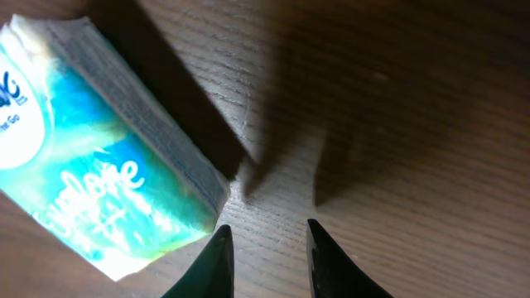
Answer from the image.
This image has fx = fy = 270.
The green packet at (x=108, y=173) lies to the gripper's left.
